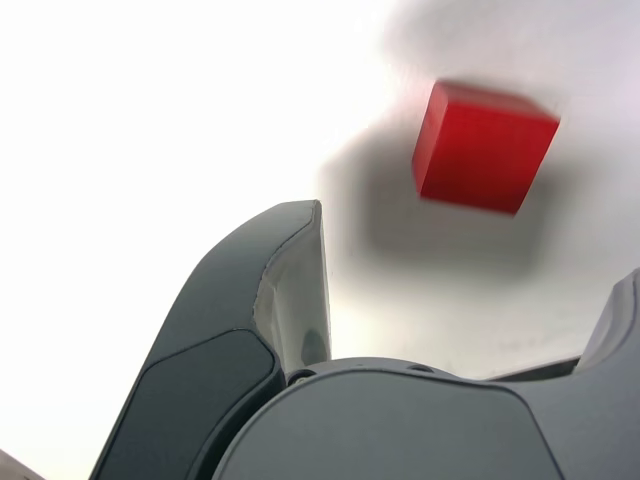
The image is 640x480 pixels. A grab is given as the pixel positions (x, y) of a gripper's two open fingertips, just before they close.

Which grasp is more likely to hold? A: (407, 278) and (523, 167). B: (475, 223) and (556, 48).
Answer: B

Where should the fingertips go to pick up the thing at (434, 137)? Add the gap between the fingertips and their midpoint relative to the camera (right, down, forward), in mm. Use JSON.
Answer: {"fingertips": [[389, 197], [572, 61]], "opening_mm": 89, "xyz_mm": [67, -45, 169]}

